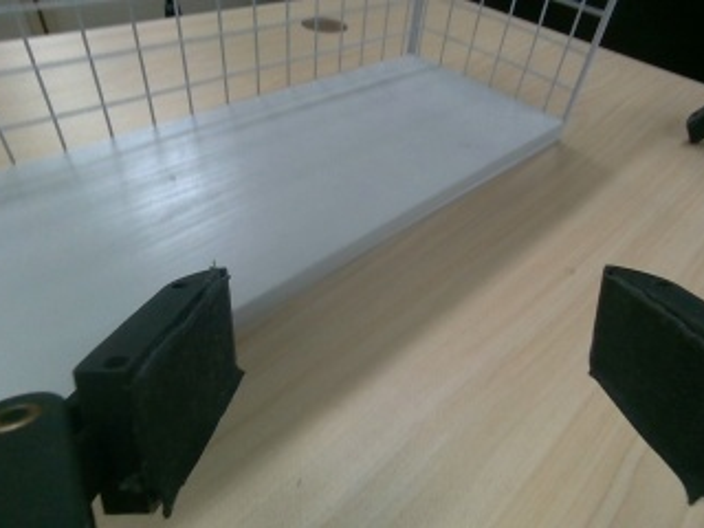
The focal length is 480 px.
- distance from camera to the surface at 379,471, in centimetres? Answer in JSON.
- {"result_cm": 16.5}
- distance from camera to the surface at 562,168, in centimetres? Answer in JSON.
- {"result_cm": 33.2}
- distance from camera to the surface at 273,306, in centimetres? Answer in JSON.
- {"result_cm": 21.4}
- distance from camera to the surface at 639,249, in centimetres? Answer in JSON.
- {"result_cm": 27.1}
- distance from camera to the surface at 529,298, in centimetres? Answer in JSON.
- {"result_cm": 23.4}
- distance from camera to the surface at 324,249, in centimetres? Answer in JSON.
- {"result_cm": 23.0}
